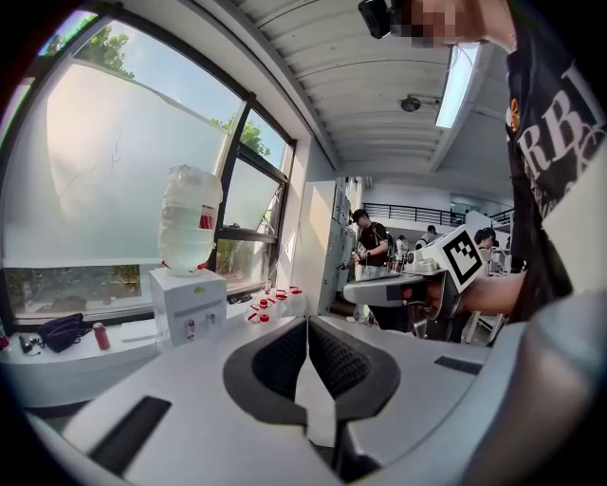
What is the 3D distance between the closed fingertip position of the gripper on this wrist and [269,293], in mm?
1603

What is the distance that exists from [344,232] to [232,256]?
1.659 meters

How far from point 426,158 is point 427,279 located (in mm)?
3184

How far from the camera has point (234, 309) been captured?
1.170 metres

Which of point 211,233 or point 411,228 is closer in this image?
point 211,233

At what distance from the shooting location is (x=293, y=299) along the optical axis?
150.1cm

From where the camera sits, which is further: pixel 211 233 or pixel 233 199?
pixel 233 199

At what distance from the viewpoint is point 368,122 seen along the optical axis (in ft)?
5.367

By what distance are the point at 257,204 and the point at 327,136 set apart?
1712 mm

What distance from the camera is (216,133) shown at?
1001 millimetres

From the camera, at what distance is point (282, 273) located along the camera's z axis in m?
1.904

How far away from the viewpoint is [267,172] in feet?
5.206

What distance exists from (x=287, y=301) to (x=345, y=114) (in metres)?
2.558

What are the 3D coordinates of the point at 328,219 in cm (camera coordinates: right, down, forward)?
(25.8, -29.9, 165.9)

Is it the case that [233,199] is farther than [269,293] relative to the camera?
No

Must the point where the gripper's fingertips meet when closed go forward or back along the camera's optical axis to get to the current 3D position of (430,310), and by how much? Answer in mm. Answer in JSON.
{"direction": "forward", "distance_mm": 37}

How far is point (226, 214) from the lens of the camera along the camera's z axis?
1262 mm

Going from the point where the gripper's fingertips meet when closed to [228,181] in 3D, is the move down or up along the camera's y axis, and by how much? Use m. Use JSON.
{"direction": "up", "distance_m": 0.631}

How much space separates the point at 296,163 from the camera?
1908 millimetres

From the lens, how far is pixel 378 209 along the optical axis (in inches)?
267.13

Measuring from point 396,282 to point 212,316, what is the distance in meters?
0.751

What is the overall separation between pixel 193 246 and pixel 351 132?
262.1cm

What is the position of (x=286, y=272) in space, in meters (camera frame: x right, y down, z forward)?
(-0.263, 0.370, 1.873)

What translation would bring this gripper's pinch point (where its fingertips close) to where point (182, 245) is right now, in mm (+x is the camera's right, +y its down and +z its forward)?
(-512, -52, 367)

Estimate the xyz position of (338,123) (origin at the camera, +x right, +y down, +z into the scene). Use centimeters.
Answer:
(48.4, -187.6, 180.2)

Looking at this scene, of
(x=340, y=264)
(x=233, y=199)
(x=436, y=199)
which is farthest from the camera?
(x=436, y=199)

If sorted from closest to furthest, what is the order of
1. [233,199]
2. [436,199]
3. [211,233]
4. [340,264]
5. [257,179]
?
1. [211,233]
2. [233,199]
3. [257,179]
4. [340,264]
5. [436,199]
